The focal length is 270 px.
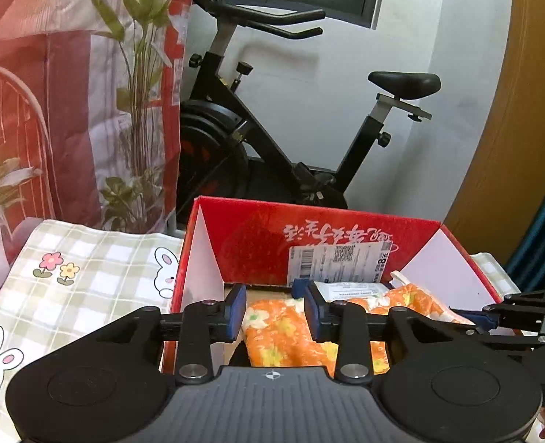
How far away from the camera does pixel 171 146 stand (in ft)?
2.63

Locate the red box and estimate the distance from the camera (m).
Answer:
(249, 241), 0.293 m

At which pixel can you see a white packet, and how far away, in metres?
(351, 289), 0.304 metres

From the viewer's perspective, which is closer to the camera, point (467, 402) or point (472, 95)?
point (467, 402)

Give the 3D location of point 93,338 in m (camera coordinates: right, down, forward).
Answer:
(-0.056, 0.037, 0.067)

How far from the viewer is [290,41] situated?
963mm

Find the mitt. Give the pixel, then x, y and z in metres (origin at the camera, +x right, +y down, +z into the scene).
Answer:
(278,333), at (0.005, 0.090, 0.207)

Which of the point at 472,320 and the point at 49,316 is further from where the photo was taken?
the point at 49,316

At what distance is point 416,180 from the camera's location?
1.00m

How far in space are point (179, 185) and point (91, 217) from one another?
1.715 ft

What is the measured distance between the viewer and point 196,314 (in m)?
0.09

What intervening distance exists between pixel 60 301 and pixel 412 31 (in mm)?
1384

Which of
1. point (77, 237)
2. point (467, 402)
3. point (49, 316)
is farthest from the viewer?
point (77, 237)

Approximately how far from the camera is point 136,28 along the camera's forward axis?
446mm

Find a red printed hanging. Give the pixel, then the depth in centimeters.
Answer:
(77,106), 38.0 centimeters

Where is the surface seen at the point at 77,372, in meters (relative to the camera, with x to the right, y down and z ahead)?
(-0.050, 0.038, 0.048)

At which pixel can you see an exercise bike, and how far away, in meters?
[267,148], 0.947 meters

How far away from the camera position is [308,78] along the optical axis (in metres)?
1.04

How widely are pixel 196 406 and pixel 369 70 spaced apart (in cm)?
123.3

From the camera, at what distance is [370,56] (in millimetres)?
949

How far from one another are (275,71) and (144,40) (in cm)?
66.6

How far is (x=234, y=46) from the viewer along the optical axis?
3.285 ft
